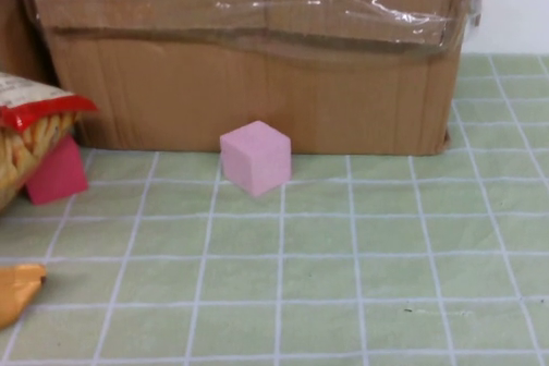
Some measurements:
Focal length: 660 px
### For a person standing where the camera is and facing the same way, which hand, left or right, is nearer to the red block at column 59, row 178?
Left.

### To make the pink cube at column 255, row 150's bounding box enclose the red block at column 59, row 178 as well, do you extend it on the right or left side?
Left.

